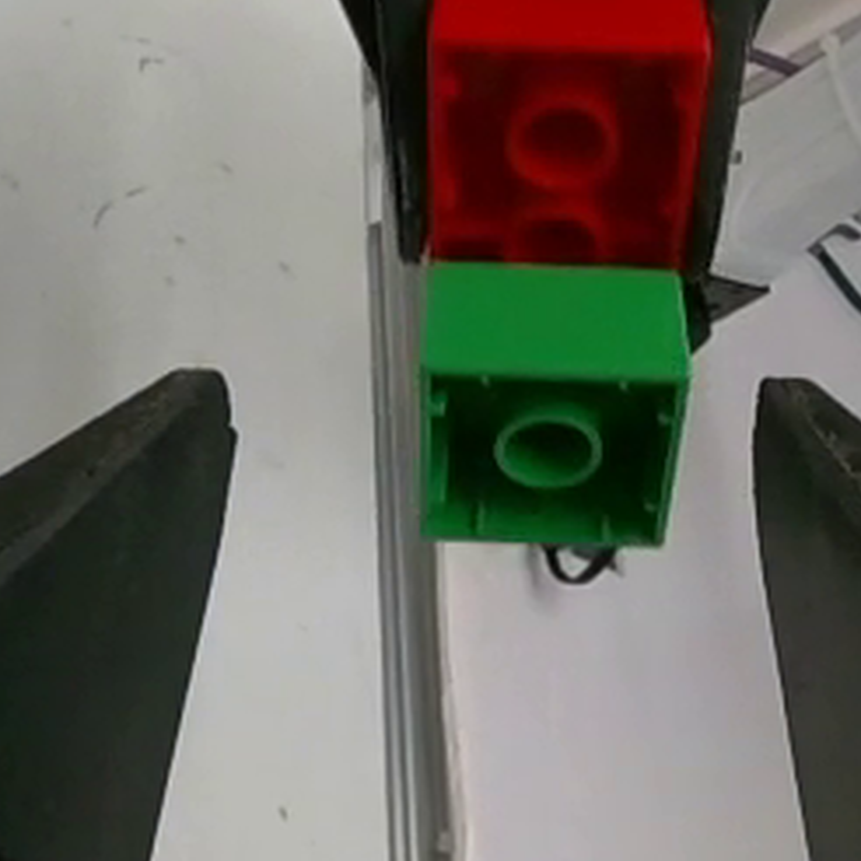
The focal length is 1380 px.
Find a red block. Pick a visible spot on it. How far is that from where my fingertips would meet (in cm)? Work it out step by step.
Where the fingertips would meet: pixel (484, 403), depth ≈ 14.9 cm
Red block: pixel (565, 68), depth ≈ 15.6 cm
Forward = object depth - fingertip depth = 15.6 - 14.9 = 0.7 cm
Right of the fingertips ≈ 0.9 cm
Down from the fingertips ≈ -3.7 cm
Distance = sqrt(forward^2 + right^2 + down^2) = sqrt(0.7^2 + 0.9^2 + (-3.7)^2) = 3.9 cm
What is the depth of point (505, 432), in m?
0.16
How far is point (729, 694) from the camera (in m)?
0.72
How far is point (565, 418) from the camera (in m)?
0.16
